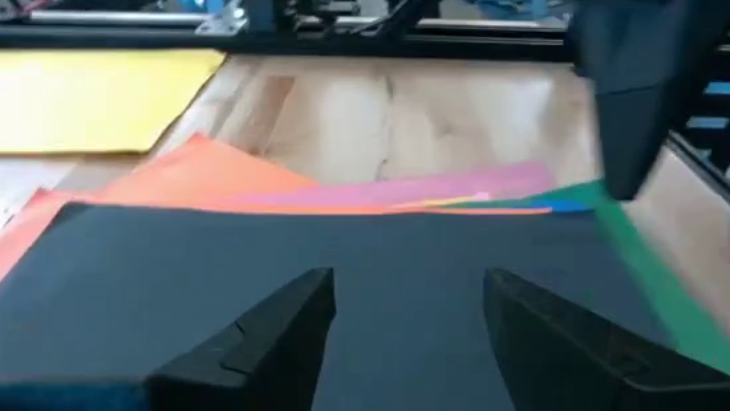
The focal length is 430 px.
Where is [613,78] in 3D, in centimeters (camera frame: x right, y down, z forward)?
(8.1, -4.1, 13.9)

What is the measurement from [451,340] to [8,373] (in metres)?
0.182

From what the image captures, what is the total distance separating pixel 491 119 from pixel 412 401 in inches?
10.88

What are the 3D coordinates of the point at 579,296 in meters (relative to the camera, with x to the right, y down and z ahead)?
(0.104, 0.044, 0.207)

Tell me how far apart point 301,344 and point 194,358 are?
0.070ft

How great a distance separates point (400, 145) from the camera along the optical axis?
0.337 metres

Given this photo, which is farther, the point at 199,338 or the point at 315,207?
the point at 315,207

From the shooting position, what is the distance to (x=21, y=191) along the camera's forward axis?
275 millimetres

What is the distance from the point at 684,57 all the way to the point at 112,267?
0.251 m

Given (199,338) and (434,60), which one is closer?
(199,338)

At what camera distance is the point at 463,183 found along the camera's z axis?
0.971 feet

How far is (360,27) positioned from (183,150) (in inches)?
11.82

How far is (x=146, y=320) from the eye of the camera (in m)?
0.190

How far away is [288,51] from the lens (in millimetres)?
499

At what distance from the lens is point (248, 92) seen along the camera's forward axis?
1.356 ft

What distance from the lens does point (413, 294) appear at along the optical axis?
212 mm

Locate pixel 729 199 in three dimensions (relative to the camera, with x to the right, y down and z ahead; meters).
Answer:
(0.247, -0.004, 0.288)

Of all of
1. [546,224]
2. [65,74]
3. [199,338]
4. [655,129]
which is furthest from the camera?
[65,74]

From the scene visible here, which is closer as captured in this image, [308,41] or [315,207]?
[315,207]

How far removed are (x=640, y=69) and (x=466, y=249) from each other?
0.128m

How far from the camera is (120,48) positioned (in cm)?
50.4

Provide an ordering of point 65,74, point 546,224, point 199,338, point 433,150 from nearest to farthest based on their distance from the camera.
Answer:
point 199,338 → point 546,224 → point 433,150 → point 65,74

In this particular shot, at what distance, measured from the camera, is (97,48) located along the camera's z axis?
0.504 metres
